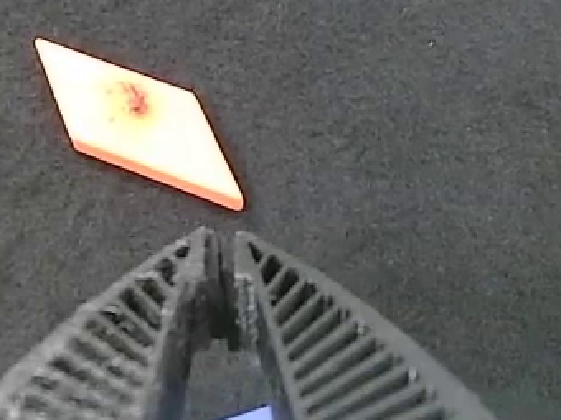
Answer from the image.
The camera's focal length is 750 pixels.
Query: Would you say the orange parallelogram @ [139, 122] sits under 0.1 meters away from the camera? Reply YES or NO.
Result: NO
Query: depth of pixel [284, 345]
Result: 108 millimeters
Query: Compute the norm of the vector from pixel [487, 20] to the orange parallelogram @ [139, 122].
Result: 115 millimeters
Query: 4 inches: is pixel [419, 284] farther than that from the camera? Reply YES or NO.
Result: YES
